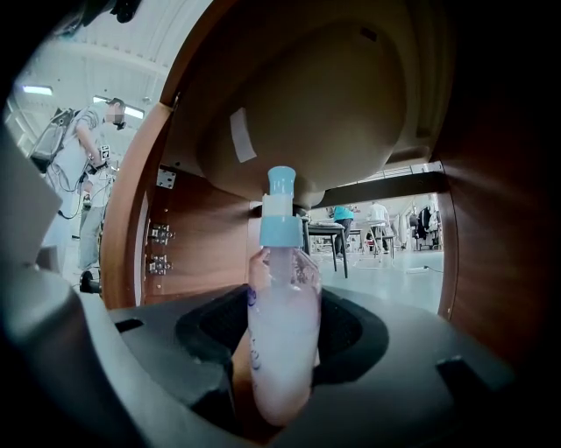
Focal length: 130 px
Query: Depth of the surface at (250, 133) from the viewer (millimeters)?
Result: 134
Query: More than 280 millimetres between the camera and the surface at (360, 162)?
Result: No.
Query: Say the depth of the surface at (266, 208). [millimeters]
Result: 79
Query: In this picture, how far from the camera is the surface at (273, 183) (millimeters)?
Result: 82
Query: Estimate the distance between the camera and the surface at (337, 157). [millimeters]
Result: 148
